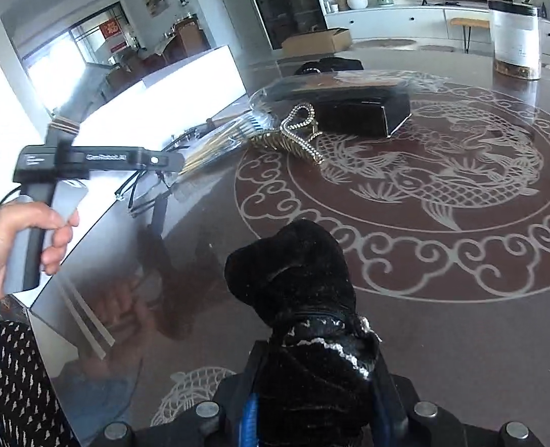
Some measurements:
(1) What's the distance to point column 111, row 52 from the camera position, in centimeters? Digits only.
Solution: 438.2
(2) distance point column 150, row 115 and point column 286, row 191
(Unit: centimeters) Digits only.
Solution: 27.4
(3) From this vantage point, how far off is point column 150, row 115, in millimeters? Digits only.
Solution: 405
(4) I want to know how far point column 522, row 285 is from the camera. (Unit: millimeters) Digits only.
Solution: 127
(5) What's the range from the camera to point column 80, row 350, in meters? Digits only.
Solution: 0.213
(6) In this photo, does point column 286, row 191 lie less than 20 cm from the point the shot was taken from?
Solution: no
